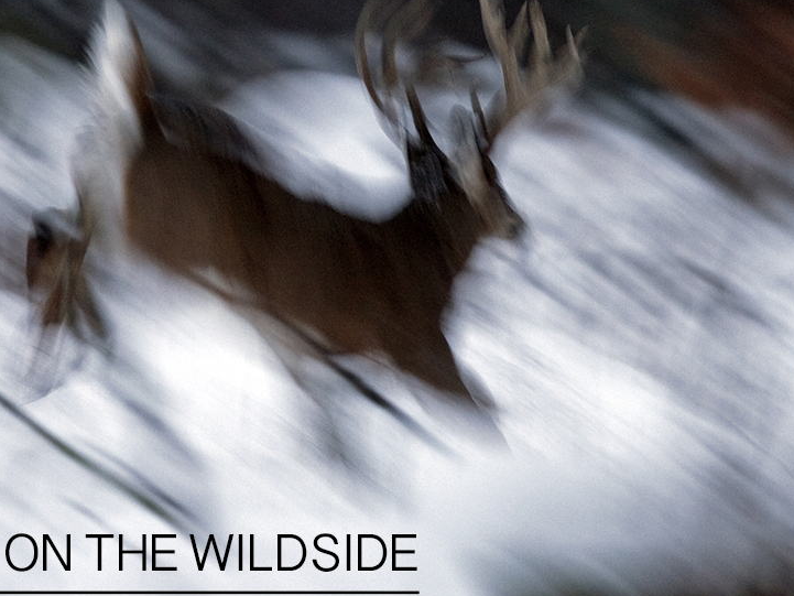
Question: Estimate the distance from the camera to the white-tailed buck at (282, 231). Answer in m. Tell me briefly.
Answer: Around 2.77 metres.

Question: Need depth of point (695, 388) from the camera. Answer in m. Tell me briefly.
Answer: It's 2.86 metres away.

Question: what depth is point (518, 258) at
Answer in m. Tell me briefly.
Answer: It's 2.82 metres away.

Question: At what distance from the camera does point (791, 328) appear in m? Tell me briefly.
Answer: It's roughly 2.87 metres from the lens.

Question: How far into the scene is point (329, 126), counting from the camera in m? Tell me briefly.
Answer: Roughly 2.77 metres from the viewpoint.

